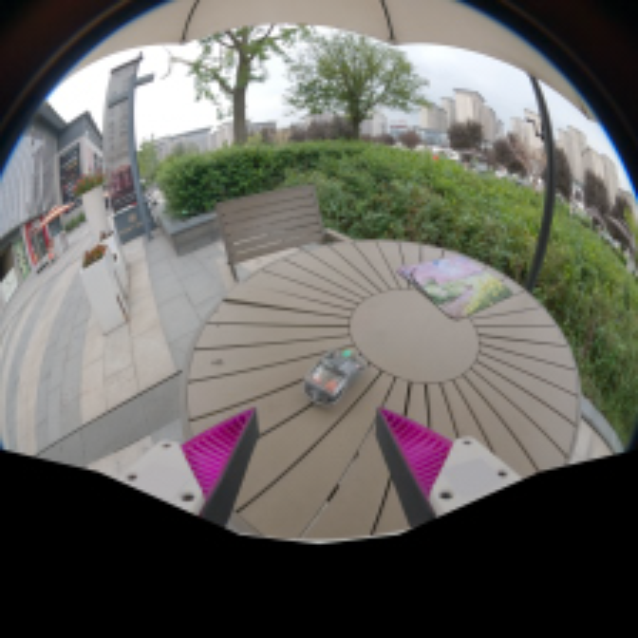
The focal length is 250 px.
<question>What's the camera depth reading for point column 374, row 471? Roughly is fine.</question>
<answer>approx. 24 cm</answer>
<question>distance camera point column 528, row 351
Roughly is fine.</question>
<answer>approx. 35 cm</answer>
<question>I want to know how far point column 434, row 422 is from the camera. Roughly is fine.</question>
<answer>approx. 29 cm</answer>
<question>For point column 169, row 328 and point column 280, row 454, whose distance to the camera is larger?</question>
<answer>point column 169, row 328</answer>
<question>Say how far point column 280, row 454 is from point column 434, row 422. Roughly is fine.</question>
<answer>approx. 20 cm</answer>
